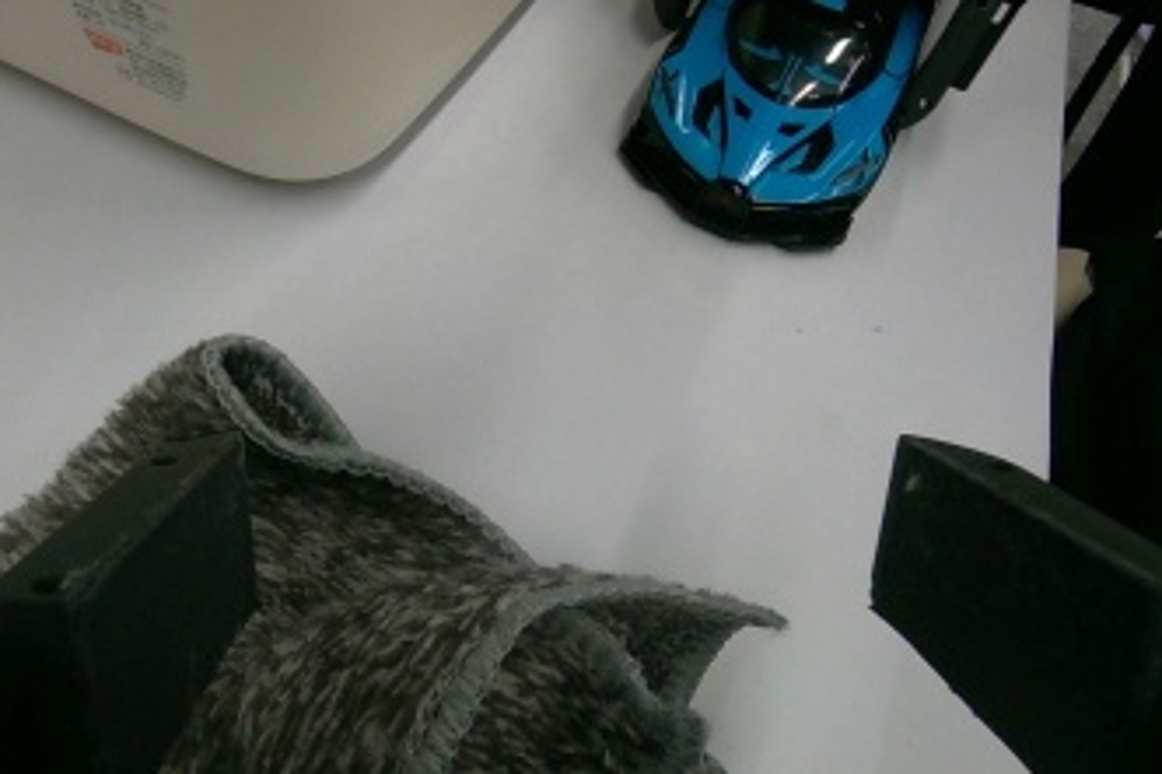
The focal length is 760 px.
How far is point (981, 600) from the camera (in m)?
0.080
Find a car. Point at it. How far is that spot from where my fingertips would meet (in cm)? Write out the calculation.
Where the fingertips would meet: at (562, 470), depth ≈ 11.4 cm
Car: at (761, 131), depth ≈ 20.0 cm
Ahead = object depth − fingertip depth = 20.0 − 11.4 = 8.6 cm
Right of the fingertips ≈ 6.0 cm
Down from the fingertips ≈ -8.4 cm
Total distance = √(ahead² + right² + down²) = √(8.6² + 6.0² + (-8.4)²) = 13.4 cm
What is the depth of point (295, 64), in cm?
15.5
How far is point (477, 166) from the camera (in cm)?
21.1
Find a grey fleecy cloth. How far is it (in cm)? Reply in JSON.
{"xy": [453, 688], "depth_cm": 9.9}
